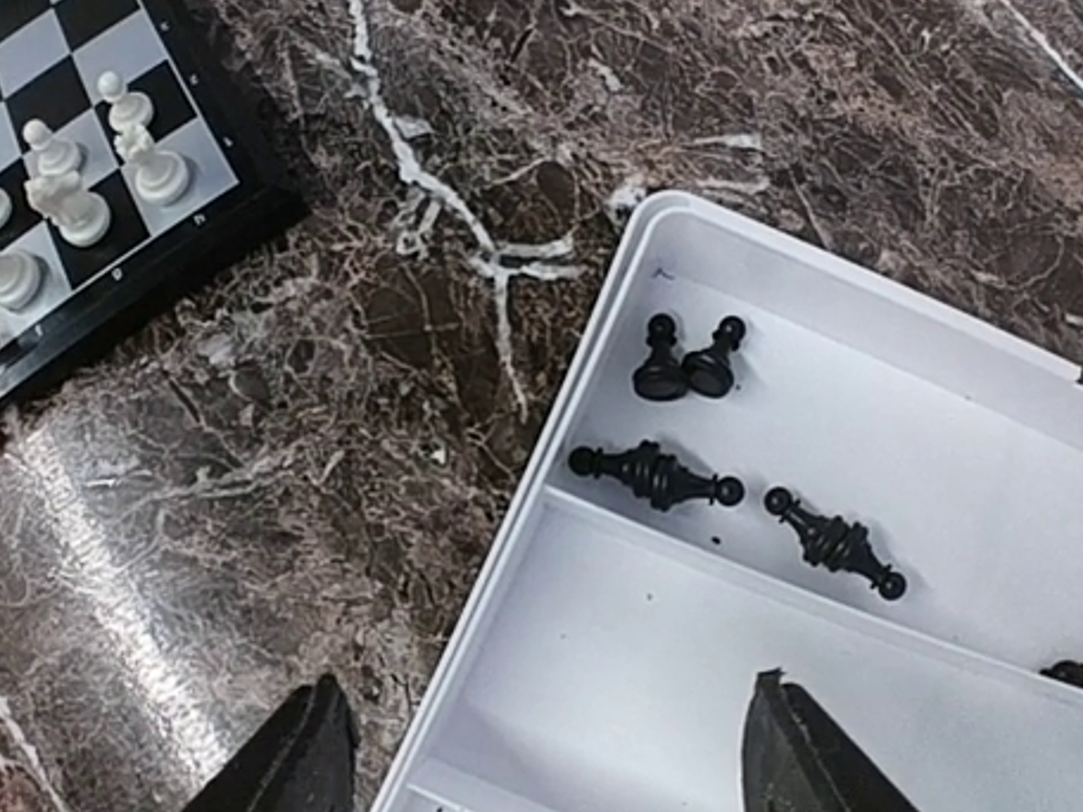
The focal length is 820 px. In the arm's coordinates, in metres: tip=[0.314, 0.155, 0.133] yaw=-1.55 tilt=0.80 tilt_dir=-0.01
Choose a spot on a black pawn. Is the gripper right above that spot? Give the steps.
Black pawn: at (834, 544)
Going straight down, the gripper lands at: (537, 661)
Gap right in the image ≈ 0.081 m
Gap up in the image ≈ 0.028 m
Image right, in the arm's axes = (cos(yaw), sin(yaw)) = (cos(-1.55), sin(-1.55)) = (0.021, -1.000)
Image up, in the arm's axes = (-sin(yaw), cos(yaw)) = (1.000, 0.021)
Move = gap right × image right + gap up × image up = 0.081 × (0.021, -1.000) + 0.028 × (1.000, 0.021) = (0.030, -0.080) m
Target = tip + move = (0.314, 0.155) + (0.030, -0.080) = (0.344, 0.075) m
Length of the move = √(0.030² + (-0.080)²) = 0.085 m
Lined up (within 0.02 m)? 0.085 ≥ 0.02, so no
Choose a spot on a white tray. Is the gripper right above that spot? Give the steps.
White tray: at (1060, 521)
Going straight down, the gripper lands at: (537, 661)
Gap right in the image ≈ 0.164 m
Gap up in the image ≈ 0.030 m
Image right, in the arm's axes = (cos(yaw), sin(yaw)) = (cos(-1.55), sin(-1.55)) = (0.021, -1.000)
Image up, in the arm's axes = (-sin(yaw), cos(yaw)) = (1.000, 0.021)
Move = gap right × image right + gap up × image up = 0.164 × (0.021, -1.000) + 0.030 × (1.000, 0.021) = (0.033, -0.163) m
Target = tip + move = (0.314, 0.155) + (0.033, -0.163) = (0.347, -0.008) m
Length of the move = √(0.033² + (-0.163)²) = 0.166 m
Lined up (within 0.02 m)? 0.166 ≥ 0.02, so no
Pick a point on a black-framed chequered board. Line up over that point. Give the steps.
Black-framed chequered board: at (5, 15)
Going straight down, the gripper lands at: (537, 661)
Gap right in the image ≈ -0.217 m
Gap up in the image ≈ 0.224 m
Image right, in the arm's axes = (cos(yaw), sin(yaw)) = (cos(-1.55), sin(-1.55)) = (0.021, -1.000)
Image up, in the arm's axes = (-sin(yaw), cos(yaw)) = (1.000, 0.021)
Move = gap right × image right + gap up × image up = -0.217 × (0.021, -1.000) + 0.224 × (1.000, 0.021) = (0.219, 0.222) m
Target = tip + move = (0.314, 0.155) + (0.219, 0.222) = (0.533, 0.377) m
Length of the move = √(0.219² + 0.222²) = 0.312 m
Lined up before the move (within 0.02 m)? 0.312 ≥ 0.02, so no
